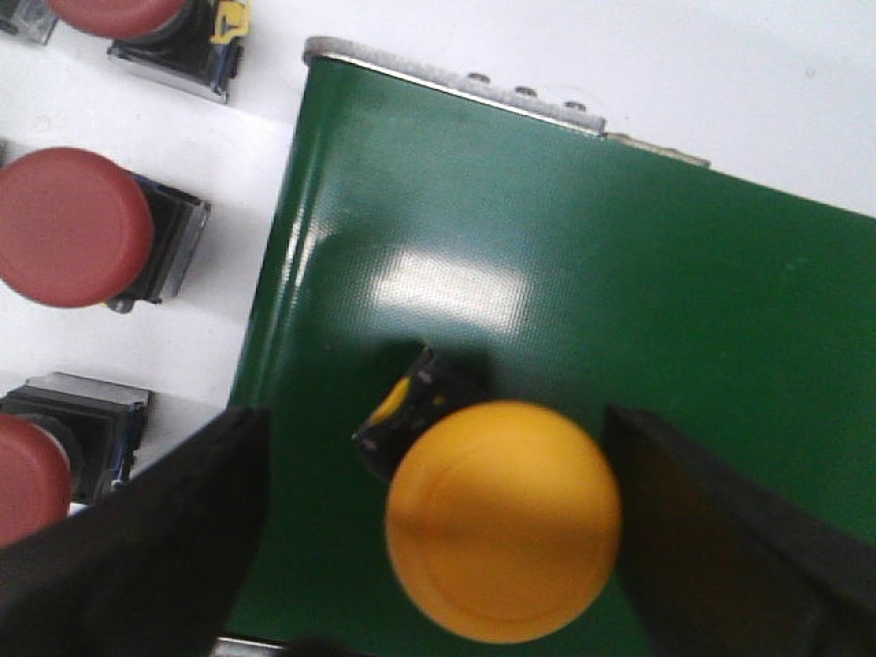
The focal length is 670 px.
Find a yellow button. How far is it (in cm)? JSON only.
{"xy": [503, 507], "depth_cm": 10.5}
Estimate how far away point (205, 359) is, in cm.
23.8
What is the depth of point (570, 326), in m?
0.18
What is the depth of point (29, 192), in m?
0.16
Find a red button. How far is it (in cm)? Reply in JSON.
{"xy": [74, 211], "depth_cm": 15.9}
